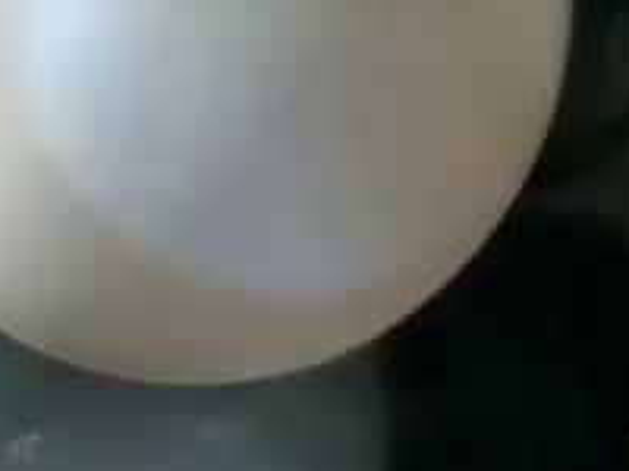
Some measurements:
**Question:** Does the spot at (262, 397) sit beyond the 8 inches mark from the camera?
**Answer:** No

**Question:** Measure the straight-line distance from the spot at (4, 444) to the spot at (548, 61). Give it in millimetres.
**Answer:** 56

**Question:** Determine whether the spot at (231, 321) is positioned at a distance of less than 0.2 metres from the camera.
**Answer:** Yes

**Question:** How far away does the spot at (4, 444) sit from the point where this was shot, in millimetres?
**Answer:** 89

